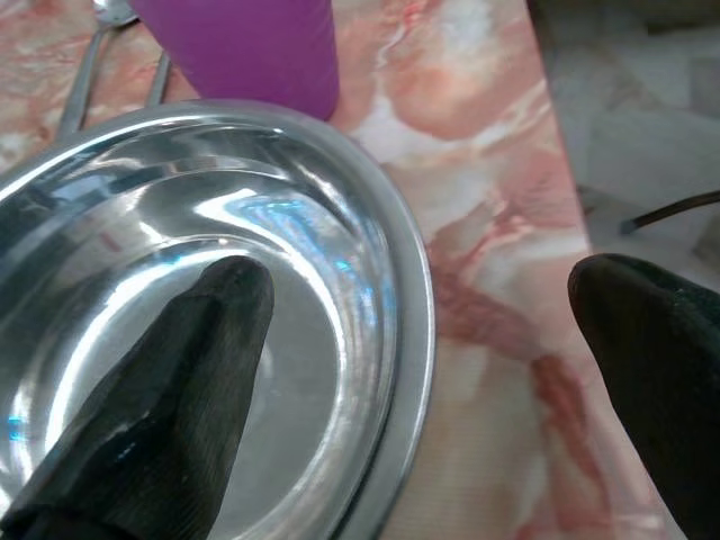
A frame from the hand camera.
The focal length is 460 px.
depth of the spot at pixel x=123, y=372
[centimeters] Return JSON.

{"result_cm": 6.2}

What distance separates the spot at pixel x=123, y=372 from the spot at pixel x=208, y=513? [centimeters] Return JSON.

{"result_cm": 2.6}

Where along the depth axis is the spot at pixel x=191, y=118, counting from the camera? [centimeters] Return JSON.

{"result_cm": 13.3}

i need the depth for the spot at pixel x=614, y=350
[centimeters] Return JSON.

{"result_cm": 8.6}

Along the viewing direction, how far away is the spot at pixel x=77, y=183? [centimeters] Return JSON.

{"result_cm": 14.1}

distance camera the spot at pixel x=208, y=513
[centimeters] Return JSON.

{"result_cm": 6.9}

